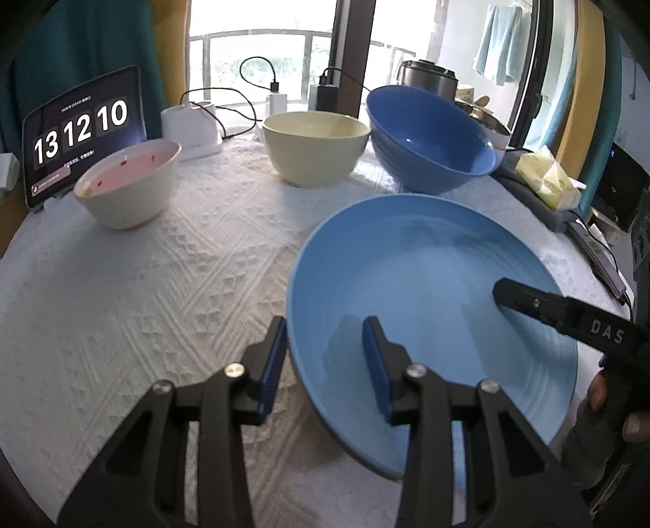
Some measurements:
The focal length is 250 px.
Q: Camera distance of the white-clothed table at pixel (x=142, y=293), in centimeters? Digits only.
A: 14.5
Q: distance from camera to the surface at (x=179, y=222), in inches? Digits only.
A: 8.0
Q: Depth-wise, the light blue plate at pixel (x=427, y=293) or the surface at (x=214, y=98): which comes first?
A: light blue plate at pixel (x=427, y=293)
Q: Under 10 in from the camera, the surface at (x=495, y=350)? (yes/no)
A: Yes
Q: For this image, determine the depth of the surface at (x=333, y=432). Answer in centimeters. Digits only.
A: 7.4
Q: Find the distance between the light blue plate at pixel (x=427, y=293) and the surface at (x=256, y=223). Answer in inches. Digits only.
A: 5.9
